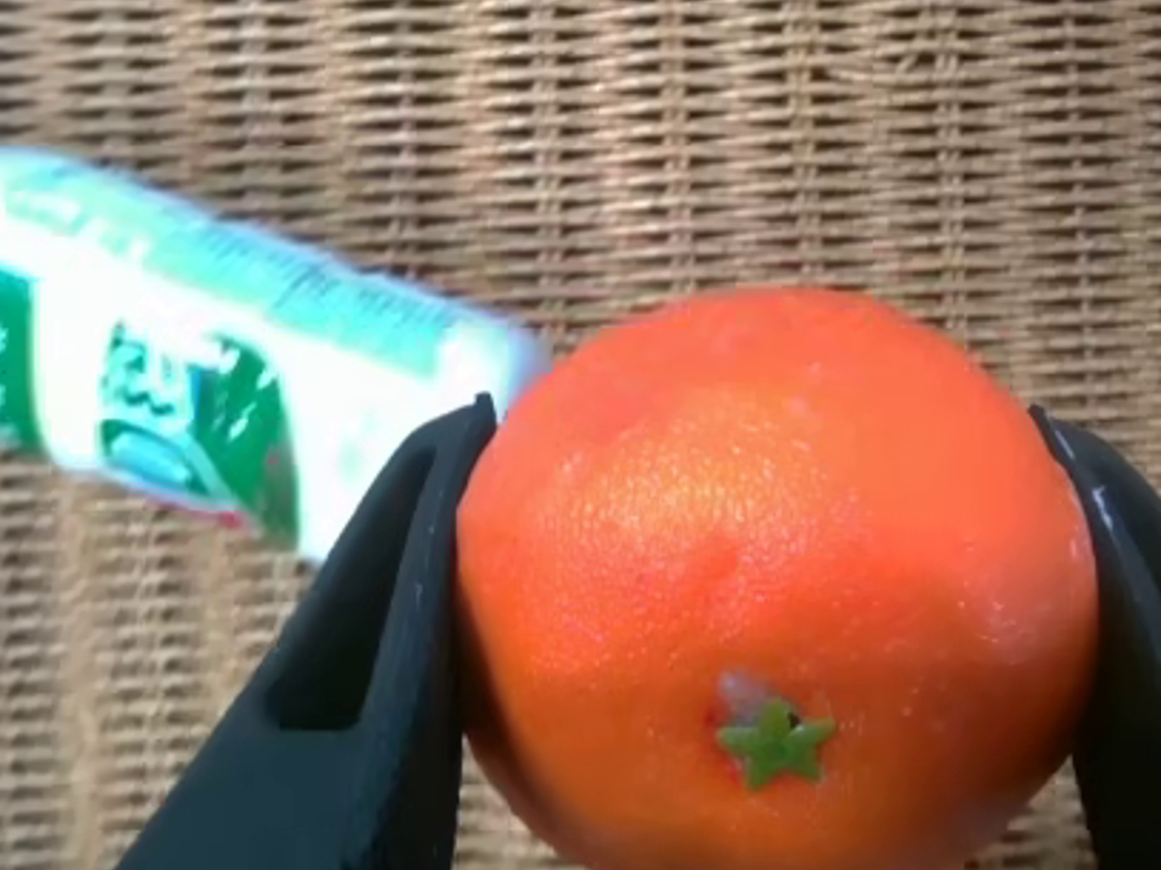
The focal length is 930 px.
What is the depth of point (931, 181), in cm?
20.5
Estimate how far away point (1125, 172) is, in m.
0.206
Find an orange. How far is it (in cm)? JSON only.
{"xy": [777, 574], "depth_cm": 7.8}
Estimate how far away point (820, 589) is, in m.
0.078
